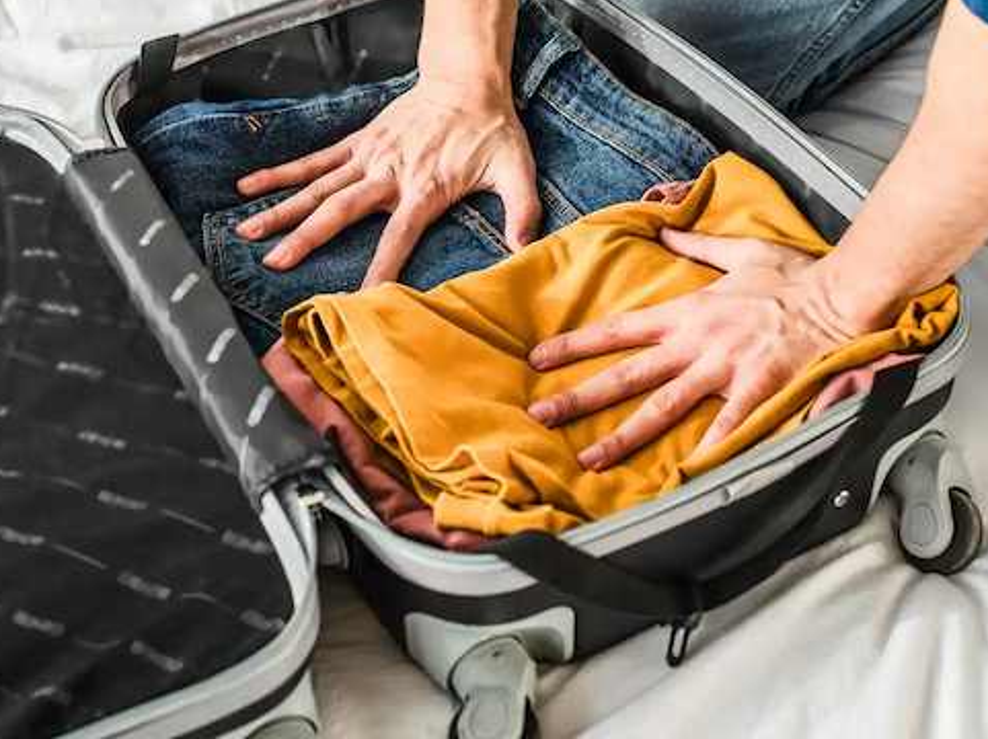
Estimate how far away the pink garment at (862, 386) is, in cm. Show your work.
Edge pixels: (809, 408), (922, 353)
Real size ≈ 7.0 cm
Size in the image = sqrt((922 - 809)^2 + (408 - 353)^2) = 126 px
Focal length ≈ 1470 px
Distance = focal length * real size / size in the image = 1470 * 7.0 / 126 = 81.7 cm
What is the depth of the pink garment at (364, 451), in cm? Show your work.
Edge pixels: (266, 352), (469, 550)
Real size ≈ 15.5 cm
Size in the image = sqrt((469 - 266)^2 + (550 - 352)^2) = 284 px
Distance = focal length * real size / size in the image = 1470 * 15.5 / 284 = 80.2 cm
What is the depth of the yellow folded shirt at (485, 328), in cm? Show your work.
Edge pixels: (403, 477), (954, 285)
Real size ≈ 33.1 cm
Size in the image = sqrt((954 - 403)^2 + (477 - 285)^2) = 583 px
Distance = focal length * real size / size in the image = 1470 * 33.1 / 583 = 83.5 cm
